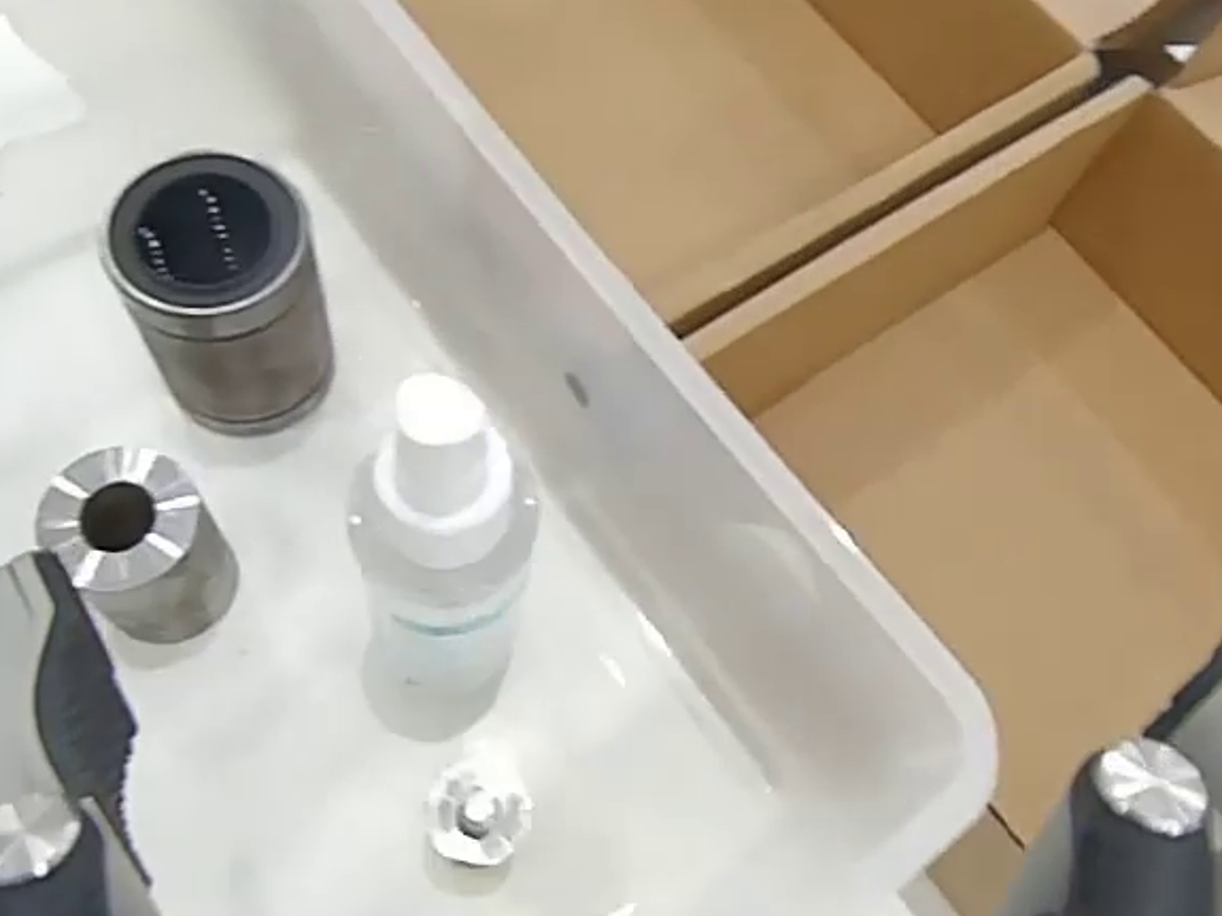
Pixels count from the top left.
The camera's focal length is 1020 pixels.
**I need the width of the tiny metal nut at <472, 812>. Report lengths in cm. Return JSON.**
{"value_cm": 2.8}

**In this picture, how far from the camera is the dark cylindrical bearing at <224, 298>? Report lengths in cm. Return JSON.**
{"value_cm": 25.5}

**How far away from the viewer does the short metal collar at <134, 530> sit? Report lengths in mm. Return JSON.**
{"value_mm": 257}

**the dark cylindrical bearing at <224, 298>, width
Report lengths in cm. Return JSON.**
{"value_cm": 4.7}

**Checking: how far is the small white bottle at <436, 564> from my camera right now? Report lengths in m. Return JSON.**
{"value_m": 0.201}

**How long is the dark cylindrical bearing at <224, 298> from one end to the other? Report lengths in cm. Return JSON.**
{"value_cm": 7.9}

